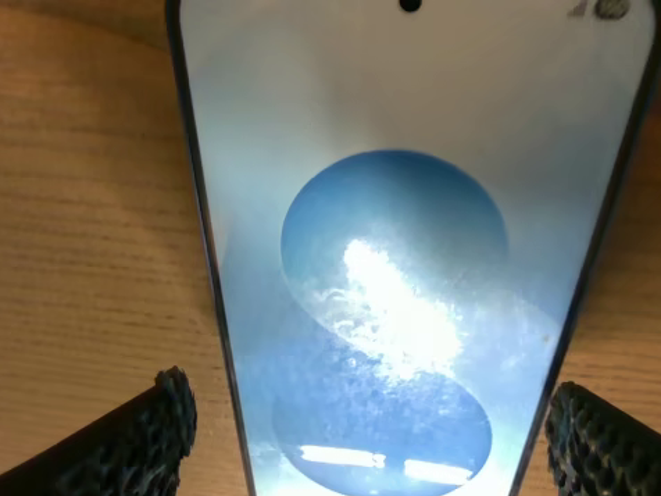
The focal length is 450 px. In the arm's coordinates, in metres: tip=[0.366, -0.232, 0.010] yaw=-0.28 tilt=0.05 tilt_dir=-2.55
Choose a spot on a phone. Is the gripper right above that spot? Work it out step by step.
Phone: at (411, 127)
Where the gripper would land: (366, 389)
Error right in the picture ≈ 0.007 m
Error up in the picture ≈ 0.058 m
Picture right, in the arm's axes = (cos(yaw), sin(yaw)) = (cos(-0.28), sin(-0.28)) = (0.961, -0.276)
Picture up, in the arm's axes = (-sin(yaw), cos(yaw)) = (0.276, 0.961)
Move = error right × picture right + error up × picture up = 0.007 × (0.961, -0.276) + 0.058 × (0.276, 0.961) = (0.023, 0.054) m
Goal = tip + move = (0.366, -0.232) + (0.023, 0.054) = (0.389, -0.178) m
Length of the move = √(0.023² + 0.054²) = 0.059 m
Lined up (within 0.02 m)? 0.059 ≥ 0.02, so no
